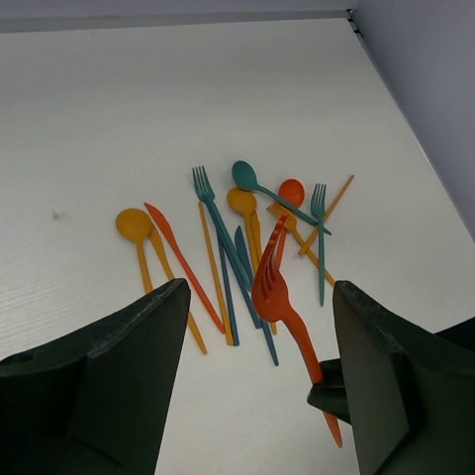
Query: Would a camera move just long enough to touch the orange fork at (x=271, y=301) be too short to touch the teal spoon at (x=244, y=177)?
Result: Yes.
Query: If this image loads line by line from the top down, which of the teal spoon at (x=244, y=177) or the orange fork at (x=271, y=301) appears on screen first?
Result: The teal spoon.
